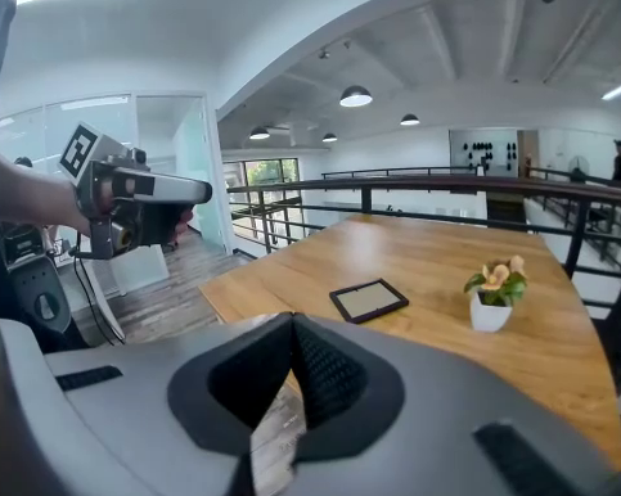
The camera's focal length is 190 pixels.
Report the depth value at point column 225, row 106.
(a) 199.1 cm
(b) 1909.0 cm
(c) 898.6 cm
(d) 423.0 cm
(a)

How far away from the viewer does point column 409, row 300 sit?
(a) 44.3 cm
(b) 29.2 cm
(a)

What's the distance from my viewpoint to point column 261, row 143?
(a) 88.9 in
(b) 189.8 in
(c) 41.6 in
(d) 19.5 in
(b)

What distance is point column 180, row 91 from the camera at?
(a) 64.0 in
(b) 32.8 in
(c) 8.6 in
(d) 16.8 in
(a)

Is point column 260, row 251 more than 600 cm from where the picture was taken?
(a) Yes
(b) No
(b)

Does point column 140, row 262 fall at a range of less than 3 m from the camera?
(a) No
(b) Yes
(b)

